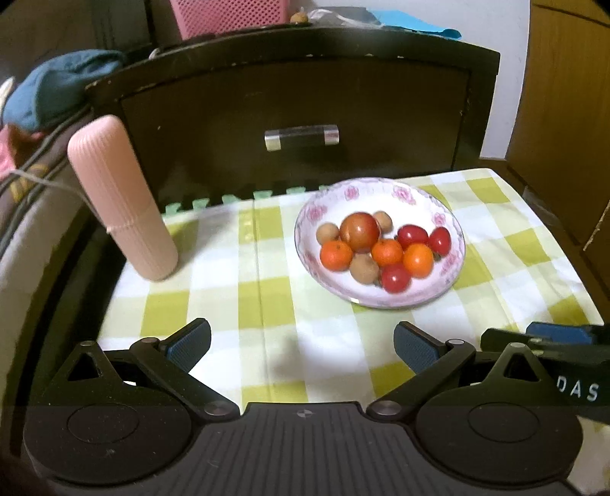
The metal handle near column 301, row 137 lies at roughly 32.1cm from the camera.
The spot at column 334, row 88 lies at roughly 29.1cm from the camera.
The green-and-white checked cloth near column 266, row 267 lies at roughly 30.9cm from the camera.
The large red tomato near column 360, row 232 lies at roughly 27.9cm from the camera.
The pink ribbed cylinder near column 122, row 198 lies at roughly 21.2cm from the camera.
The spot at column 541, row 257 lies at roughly 27.3cm from the camera.
